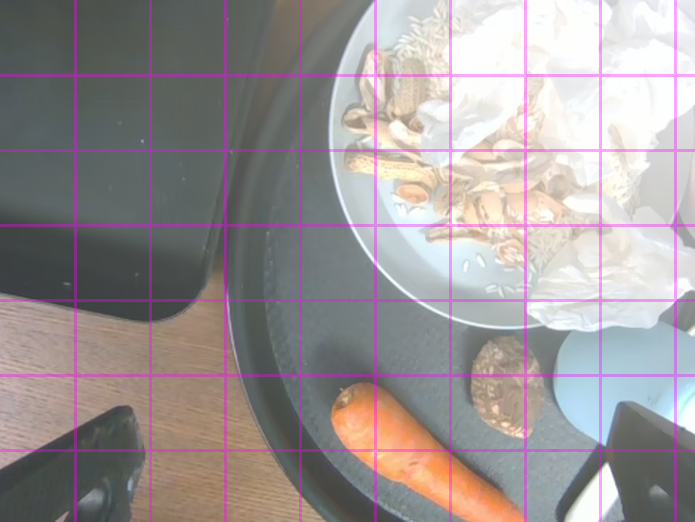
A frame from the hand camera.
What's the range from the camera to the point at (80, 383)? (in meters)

0.242

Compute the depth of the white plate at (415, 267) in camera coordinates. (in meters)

0.242

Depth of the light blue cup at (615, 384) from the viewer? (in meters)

0.213

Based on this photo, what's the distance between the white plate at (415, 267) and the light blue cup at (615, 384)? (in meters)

0.108

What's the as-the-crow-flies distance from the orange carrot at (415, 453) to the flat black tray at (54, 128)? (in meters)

0.226

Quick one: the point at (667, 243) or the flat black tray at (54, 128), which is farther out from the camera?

flat black tray at (54, 128)

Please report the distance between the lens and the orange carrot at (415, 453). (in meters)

0.231

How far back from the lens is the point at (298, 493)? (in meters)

0.244

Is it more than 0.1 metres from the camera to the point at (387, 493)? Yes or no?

yes

